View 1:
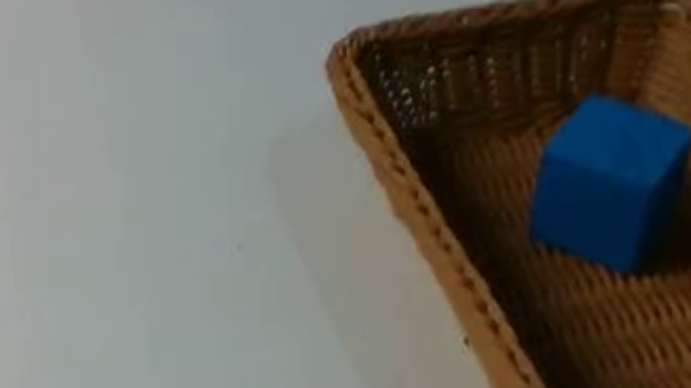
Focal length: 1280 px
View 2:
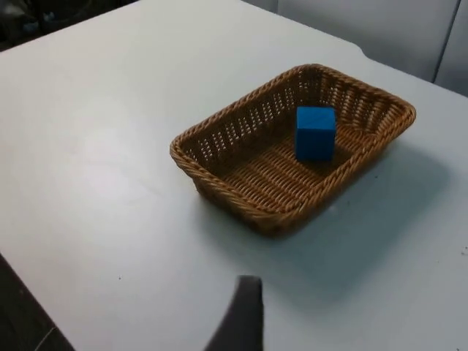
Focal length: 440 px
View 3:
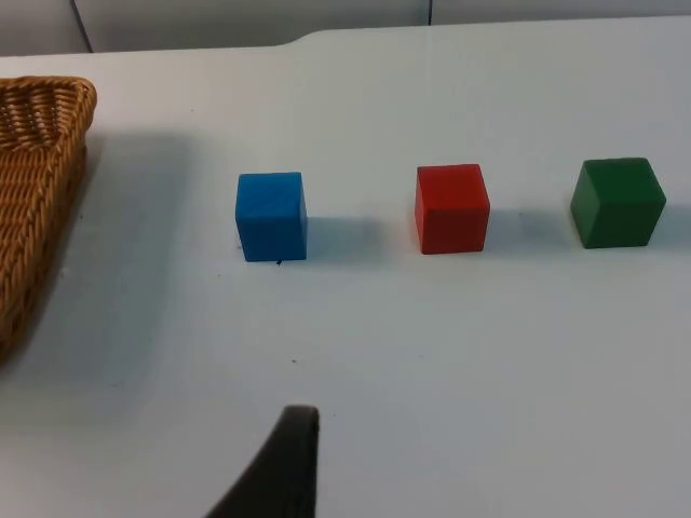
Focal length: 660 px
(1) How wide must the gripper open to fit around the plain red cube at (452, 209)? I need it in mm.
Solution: 59
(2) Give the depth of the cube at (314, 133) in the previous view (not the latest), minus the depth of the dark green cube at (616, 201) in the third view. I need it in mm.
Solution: 99
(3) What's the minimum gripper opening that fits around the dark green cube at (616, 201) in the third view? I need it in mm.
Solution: 74
